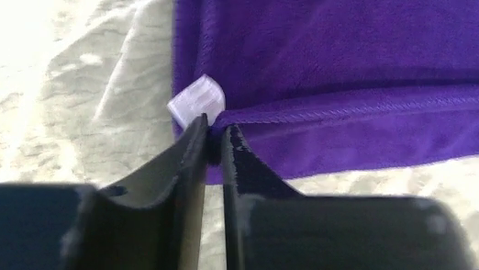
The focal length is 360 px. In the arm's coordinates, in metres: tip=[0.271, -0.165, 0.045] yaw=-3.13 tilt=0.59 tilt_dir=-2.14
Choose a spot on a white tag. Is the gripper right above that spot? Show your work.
White tag: pixel (203, 96)
Where the gripper would land: (203, 107)
Error right in the picture ≈ 0.001 m
Error up in the picture ≈ 0.004 m
Picture right, in the arm's axes = (cos(yaw), sin(yaw)) = (cos(-3.13), sin(-3.13)) = (-1.000, -0.012)
Picture up, in the arm's axes = (-sin(yaw), cos(yaw)) = (0.012, -1.000)
Move = error right × picture right + error up × picture up = 0.001 × (-1.000, -0.012) + 0.004 × (0.012, -1.000) = (-0.001, -0.004) m
New position = tip + move = (0.271, -0.165) + (-0.001, -0.004) = (0.270, -0.169) m
Distance to move = √((-0.001)² + (-0.004)²) = 0.004 m
Lined up (within 0.02 m)? 0.004 < 0.02, so yes
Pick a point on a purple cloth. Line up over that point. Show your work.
Purple cloth: pixel (350, 3)
Where the gripper would land: (203, 107)
Error right in the picture ≈ 0.081 m
Error up in the picture ≈ 0.041 m
Picture right, in the arm's axes = (cos(yaw), sin(yaw)) = (cos(-3.13), sin(-3.13)) = (-1.000, -0.012)
Picture up, in the arm's axes = (-sin(yaw), cos(yaw)) = (0.012, -1.000)
Move = error right × picture right + error up × picture up = 0.081 × (-1.000, -0.012) + 0.041 × (0.012, -1.000) = (-0.081, -0.042) m
New position = tip + move = (0.271, -0.165) + (-0.081, -0.042) = (0.190, -0.207) m
Distance to move = √((-0.081)² + (-0.042)²) = 0.091 m
Lined up before the move (within 0.02 m)? 0.091 ≥ 0.02, so no
